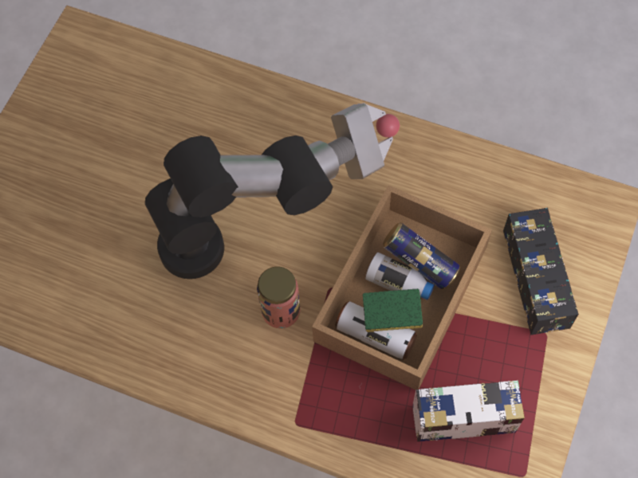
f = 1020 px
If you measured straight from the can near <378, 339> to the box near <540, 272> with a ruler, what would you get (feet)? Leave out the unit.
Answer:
1.0
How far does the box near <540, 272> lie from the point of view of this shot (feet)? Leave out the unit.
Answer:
5.7
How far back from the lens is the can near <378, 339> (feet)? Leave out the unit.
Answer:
5.7
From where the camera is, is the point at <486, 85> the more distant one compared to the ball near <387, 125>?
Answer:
Yes
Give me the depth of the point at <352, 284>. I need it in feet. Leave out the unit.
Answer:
6.0
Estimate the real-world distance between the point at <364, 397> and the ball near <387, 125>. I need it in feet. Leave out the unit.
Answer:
1.6
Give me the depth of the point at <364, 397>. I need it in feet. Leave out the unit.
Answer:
5.7
